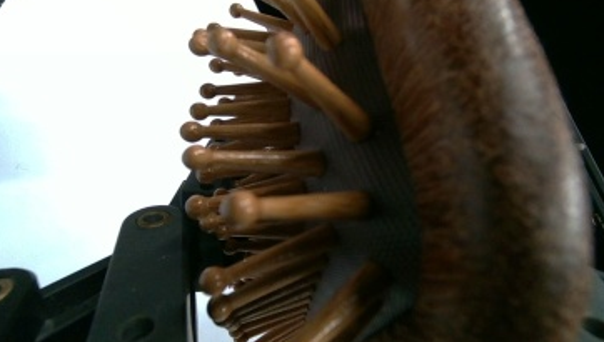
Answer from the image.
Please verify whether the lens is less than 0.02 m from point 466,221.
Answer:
nope
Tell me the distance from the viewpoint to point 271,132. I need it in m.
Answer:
0.094 m
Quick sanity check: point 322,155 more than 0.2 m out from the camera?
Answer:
nope
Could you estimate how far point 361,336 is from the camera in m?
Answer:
0.069 m
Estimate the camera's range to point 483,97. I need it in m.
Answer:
0.049 m
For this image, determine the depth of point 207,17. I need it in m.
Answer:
0.426 m
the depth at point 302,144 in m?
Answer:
0.093 m
